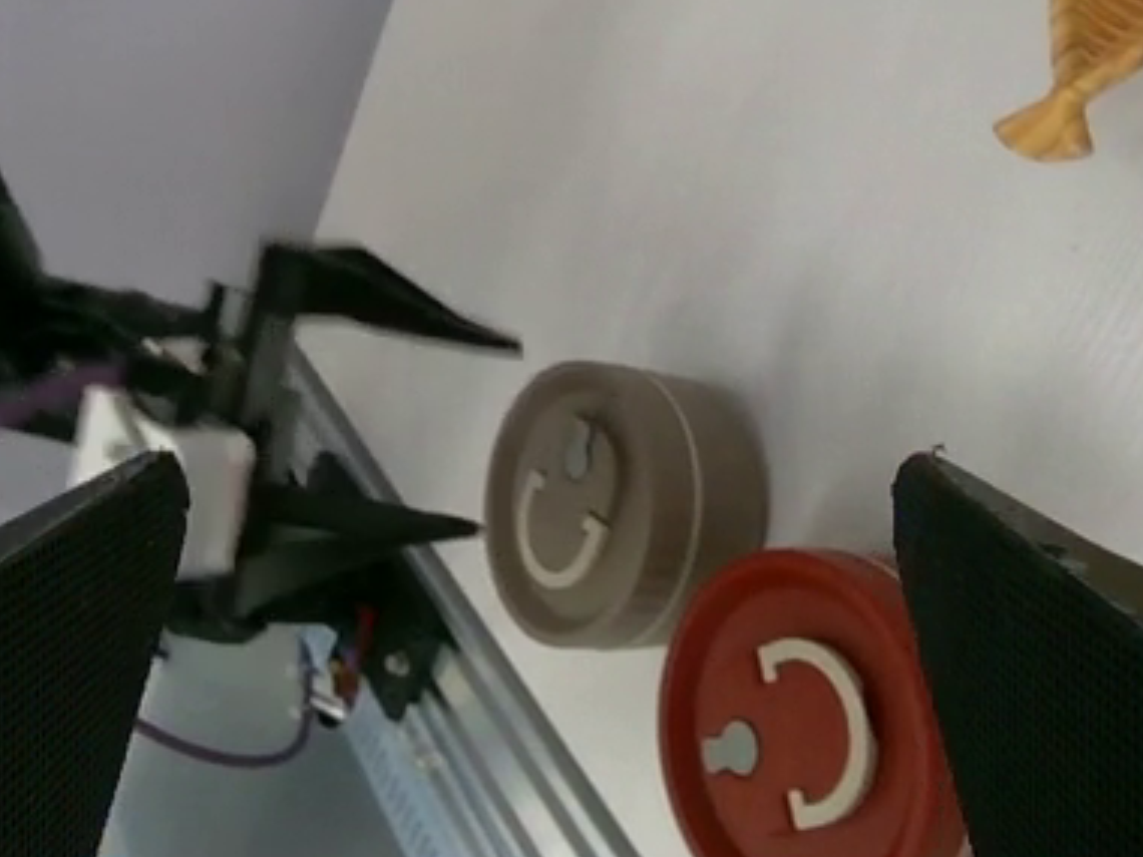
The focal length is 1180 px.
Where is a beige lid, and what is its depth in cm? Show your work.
Pixel: (630, 473)
Edge pixels: (616, 645), (635, 366)
Size in pixels = sqrt((635 - 616)^2 + (645 - 366)^2) = 280 px
Real size ≈ 10.7 cm
Depth = focal length * real size / size in pixels = 1180 * 10.7 / 280 = 45.1 cm
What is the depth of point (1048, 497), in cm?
36.9
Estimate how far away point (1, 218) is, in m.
0.343
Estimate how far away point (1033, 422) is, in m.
0.378
